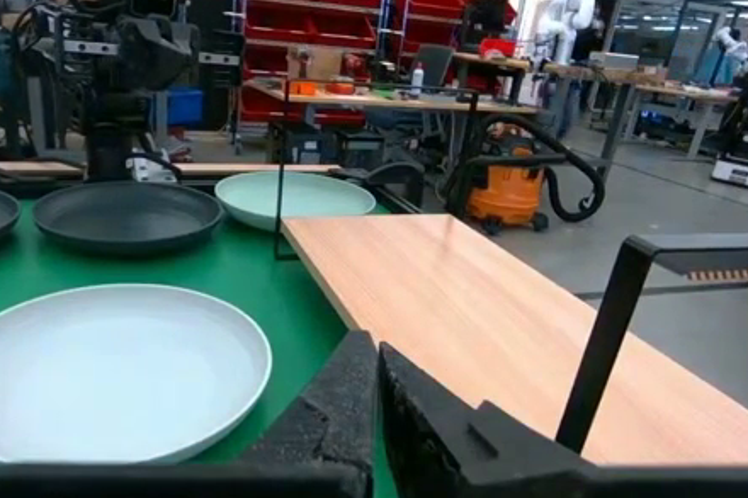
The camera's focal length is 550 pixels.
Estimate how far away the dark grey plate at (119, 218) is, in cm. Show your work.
Physical span ≈ 17.9 cm
Edges: (34, 219), (220, 219)
Apparent span = 220 − 34 = 186 px
Depth = focal length × physical span / apparent span = 550 × 17.9 / 186 = 52.9 cm
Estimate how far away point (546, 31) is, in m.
2.987
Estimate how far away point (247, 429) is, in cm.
31.0
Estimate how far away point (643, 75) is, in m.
3.229
